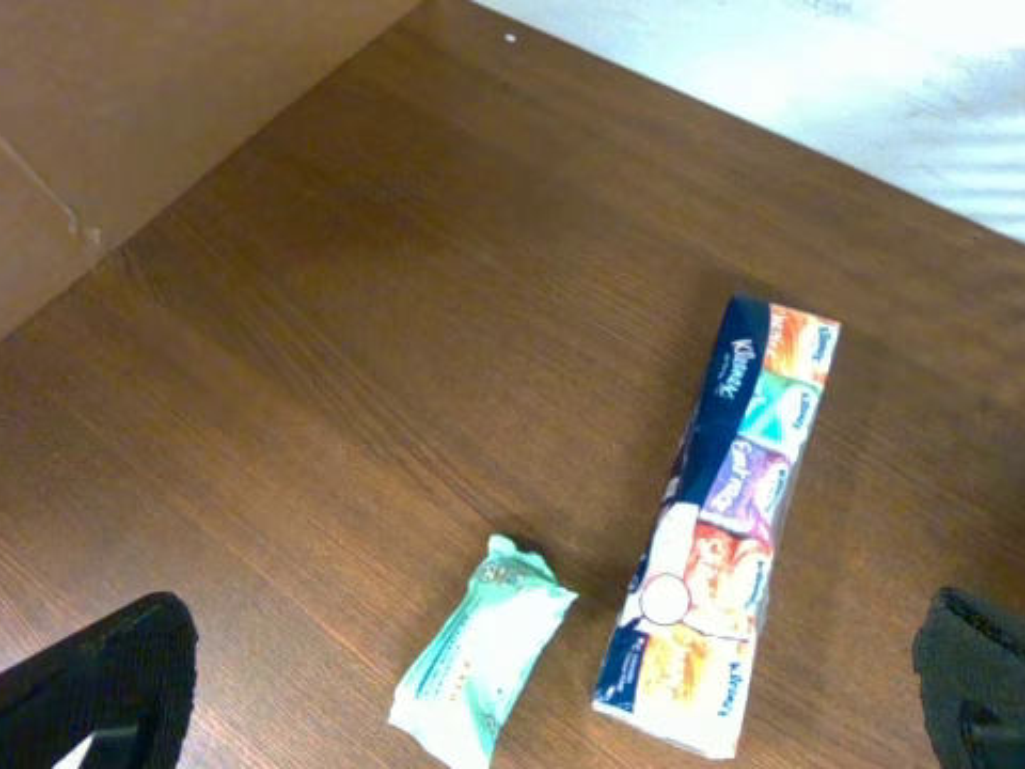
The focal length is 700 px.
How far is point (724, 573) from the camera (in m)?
0.369
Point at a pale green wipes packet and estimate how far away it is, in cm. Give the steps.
Pixel: (479, 682)
Endpoints: (439, 631), (529, 678)
Size in pixels = sqrt((529 - 439)^2 + (678 - 631)^2) = 102 px
Physical size ≈ 5.7 cm
Distance from the camera = focal length * physical size / size in pixels = 700 * 5.7 / 102 = 39.1 cm
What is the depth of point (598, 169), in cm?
59.0
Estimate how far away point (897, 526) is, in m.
0.441
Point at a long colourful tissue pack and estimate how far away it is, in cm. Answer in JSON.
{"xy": [729, 524], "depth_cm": 38.1}
